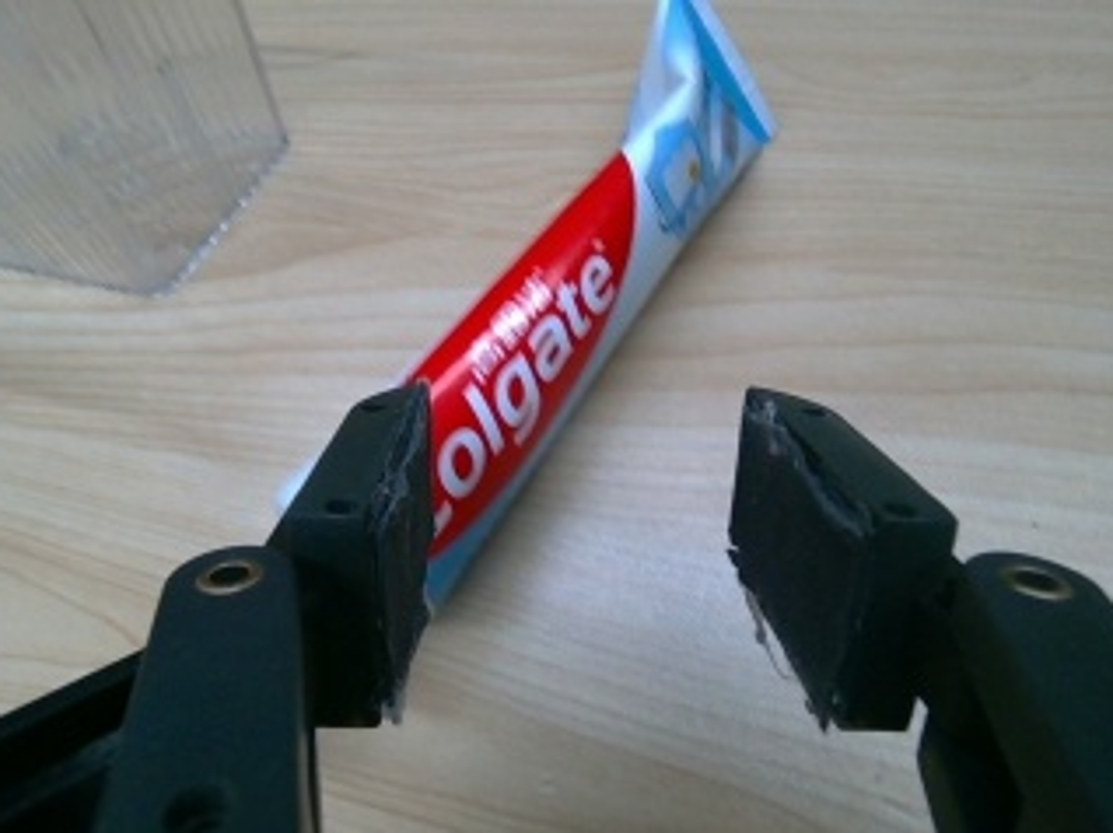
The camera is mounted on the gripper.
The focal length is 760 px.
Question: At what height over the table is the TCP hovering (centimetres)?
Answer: I'd estimate 5.4 cm.

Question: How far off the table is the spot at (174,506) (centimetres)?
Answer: It's 0.0 cm up.

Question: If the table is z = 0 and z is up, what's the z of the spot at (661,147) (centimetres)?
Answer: It's 4.2 cm up.

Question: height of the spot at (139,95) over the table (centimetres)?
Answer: It's 4.9 cm up.

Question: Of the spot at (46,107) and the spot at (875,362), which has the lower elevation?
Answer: It's the spot at (875,362).

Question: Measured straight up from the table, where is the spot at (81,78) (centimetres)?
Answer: It's 6.1 cm up.

